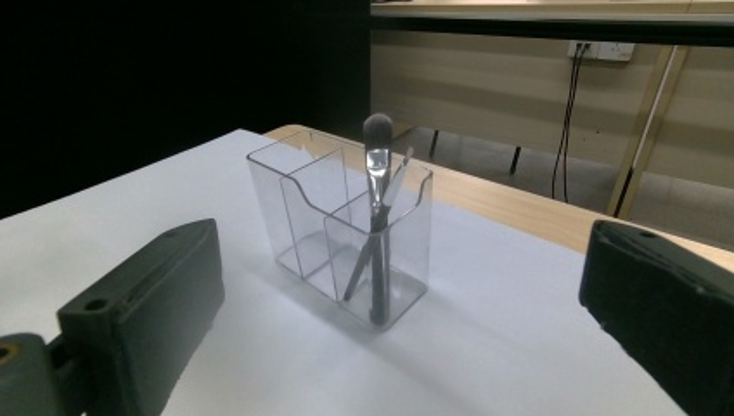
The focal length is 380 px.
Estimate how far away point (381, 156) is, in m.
0.253
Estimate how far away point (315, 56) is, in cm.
119.4
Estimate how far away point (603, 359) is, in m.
0.228
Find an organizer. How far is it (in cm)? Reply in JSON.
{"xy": [309, 177], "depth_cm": 27.2}
